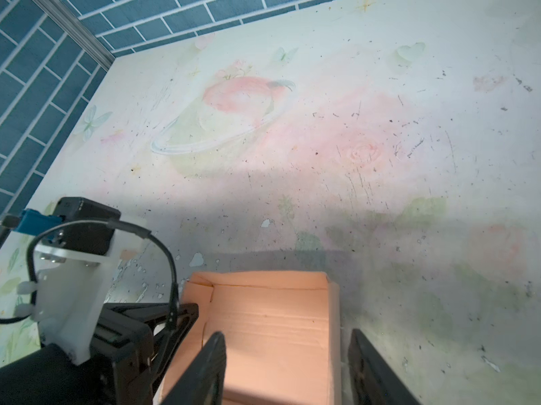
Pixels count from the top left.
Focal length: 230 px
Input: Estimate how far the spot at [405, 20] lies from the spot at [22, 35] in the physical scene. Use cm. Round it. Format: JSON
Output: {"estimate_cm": 79}
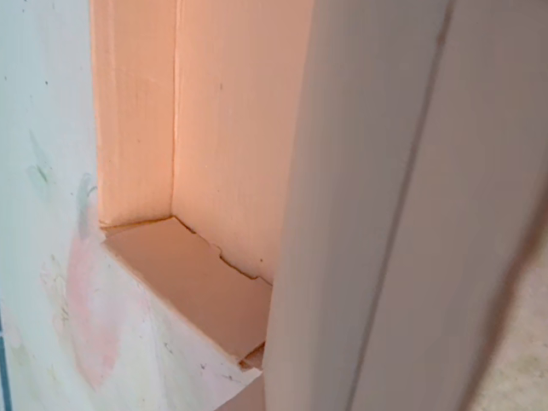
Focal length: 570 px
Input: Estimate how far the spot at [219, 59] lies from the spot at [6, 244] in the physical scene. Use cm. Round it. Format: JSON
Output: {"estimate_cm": 38}
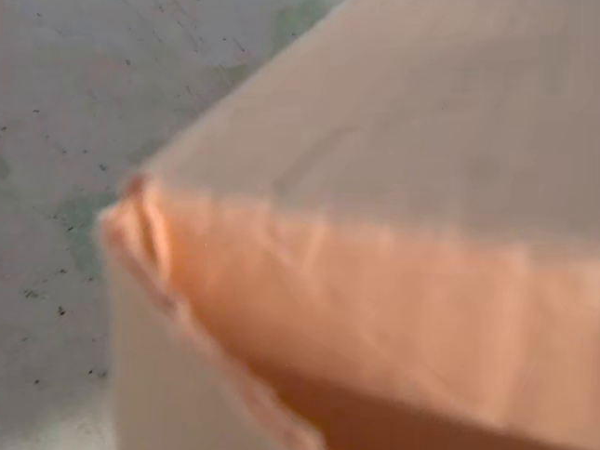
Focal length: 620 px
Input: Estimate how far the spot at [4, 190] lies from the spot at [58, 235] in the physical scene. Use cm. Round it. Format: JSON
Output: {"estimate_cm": 2}
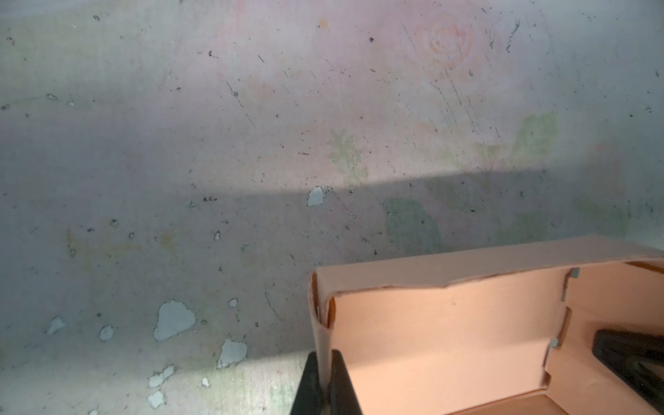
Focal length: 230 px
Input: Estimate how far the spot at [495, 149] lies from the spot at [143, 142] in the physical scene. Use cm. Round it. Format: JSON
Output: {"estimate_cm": 23}
